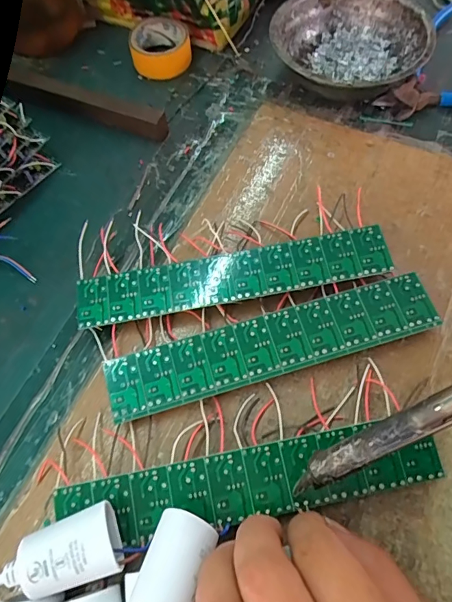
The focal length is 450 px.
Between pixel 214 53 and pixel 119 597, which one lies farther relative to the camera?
pixel 214 53

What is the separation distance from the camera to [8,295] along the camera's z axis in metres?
0.31

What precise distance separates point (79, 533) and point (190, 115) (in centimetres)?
32.0

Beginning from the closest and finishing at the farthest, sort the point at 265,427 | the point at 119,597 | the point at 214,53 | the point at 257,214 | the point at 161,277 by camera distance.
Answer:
the point at 119,597
the point at 265,427
the point at 161,277
the point at 257,214
the point at 214,53

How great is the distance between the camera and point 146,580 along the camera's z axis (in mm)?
187

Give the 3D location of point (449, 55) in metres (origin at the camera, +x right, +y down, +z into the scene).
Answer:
(0.199, -0.219, 0.396)

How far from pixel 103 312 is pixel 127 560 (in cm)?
14.0

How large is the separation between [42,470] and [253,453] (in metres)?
0.12

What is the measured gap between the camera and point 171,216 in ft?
1.10

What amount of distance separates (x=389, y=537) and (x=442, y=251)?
0.613 ft

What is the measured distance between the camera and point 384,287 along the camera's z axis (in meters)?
0.28

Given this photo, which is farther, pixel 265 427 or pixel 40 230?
pixel 40 230

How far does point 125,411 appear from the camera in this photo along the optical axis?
0.845 ft

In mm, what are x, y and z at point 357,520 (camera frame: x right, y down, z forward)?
(71, 118, 239)

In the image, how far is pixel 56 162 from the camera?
1.198ft

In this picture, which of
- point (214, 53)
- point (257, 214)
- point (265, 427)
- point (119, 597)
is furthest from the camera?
point (214, 53)

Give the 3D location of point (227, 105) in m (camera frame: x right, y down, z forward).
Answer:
(0.001, -0.170, 0.385)

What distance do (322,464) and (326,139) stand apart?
260 millimetres

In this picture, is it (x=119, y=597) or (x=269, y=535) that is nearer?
(x=269, y=535)

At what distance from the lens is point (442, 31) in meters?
0.41

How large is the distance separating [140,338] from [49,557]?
128 mm

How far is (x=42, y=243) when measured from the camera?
0.34 metres

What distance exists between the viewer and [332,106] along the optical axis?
14.61 inches
